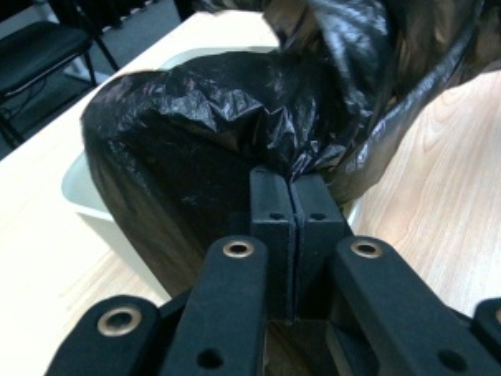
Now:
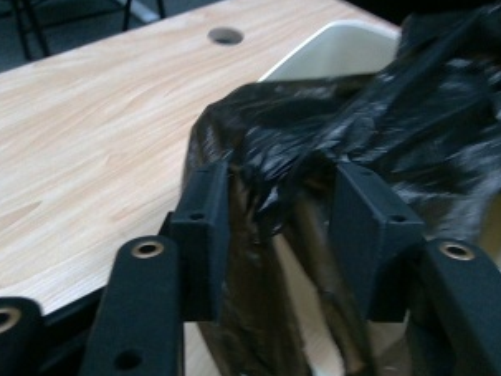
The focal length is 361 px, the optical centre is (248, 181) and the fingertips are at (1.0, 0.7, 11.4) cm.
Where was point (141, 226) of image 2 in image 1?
[83, 295]
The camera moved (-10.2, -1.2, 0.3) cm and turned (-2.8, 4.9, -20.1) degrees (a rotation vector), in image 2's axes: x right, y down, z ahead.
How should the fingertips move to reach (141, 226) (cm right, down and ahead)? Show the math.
Match in image 1: (83, 295)
Lens distortion: small
Corrected for the turn = (83, 295) rotated by (2.8, -4.9, 20.1) degrees = (19, 210)
Shift in x = 19 - 141 = -122 px
Pixels from centre = 19 - 248 = -229 px
Depth = (focal length * move right - pixels from centre * move ahead) / shift = (361 * (-10.2) - (-229) * 0.3) / (-122) = (-3682.2 - (-68.7)) / (-122) = -3613.5 / (-122) = 29.6 cm
Right of the camera = (x - centre x) * depth / focal length = (141 - 248) * 29.6 / 361 = -8.8 cm
Down from the camera = (y - centre y) * depth / focal length = (226 - 181) * 29.6 / 361 = 3.7 cm
From the fingertips = (right, down, depth) - fingertips = (-8.8, 3.7, 29.6) - (1.0, 0.7, 11.4) = (-9.8, 3.0, 18.2) cm
Between the fingers? no
